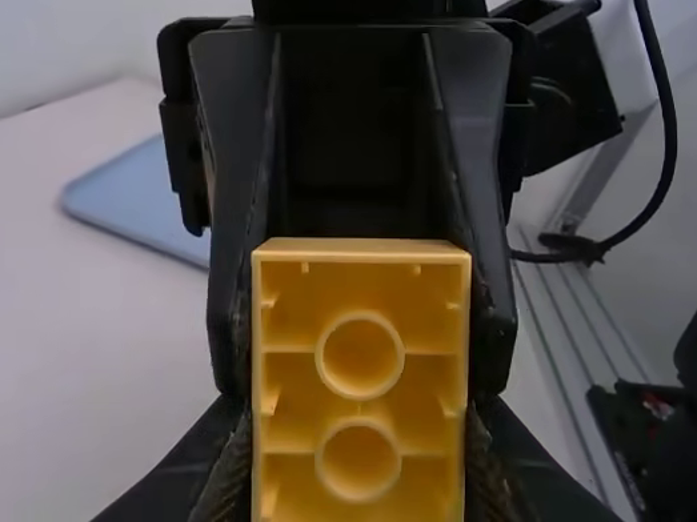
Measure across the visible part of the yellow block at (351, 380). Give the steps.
True size ~ 3.1 cm
Endpoints: (253, 380), (465, 380)
Size in the image = 465 - 253 = 212 px
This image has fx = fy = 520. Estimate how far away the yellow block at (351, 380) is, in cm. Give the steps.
Distance = focal length * true size / size in the image = 520 * 3.1 / 212 = 7.6 cm
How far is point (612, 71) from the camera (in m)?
0.211
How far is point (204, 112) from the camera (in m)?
0.099
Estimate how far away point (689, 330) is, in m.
0.364
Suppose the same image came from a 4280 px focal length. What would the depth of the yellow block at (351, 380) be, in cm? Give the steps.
Distance = focal length * true size / size in the image = 4280 * 3.1 / 212 = 62.6 cm
